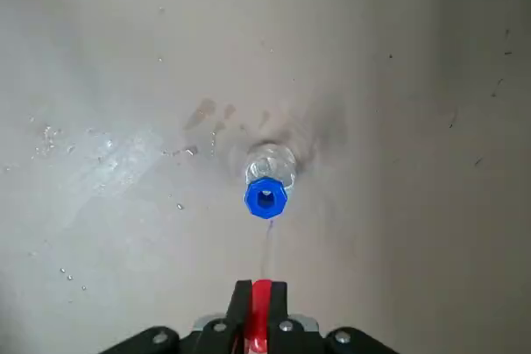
Viewed through the wrist-mounted camera, the blue collar at 265,196 is displaced vertically from the gripper's boresight by 1 inch up.
The gripper's remaining advance to be level with the blue collar at 265,196 is 6 inches.
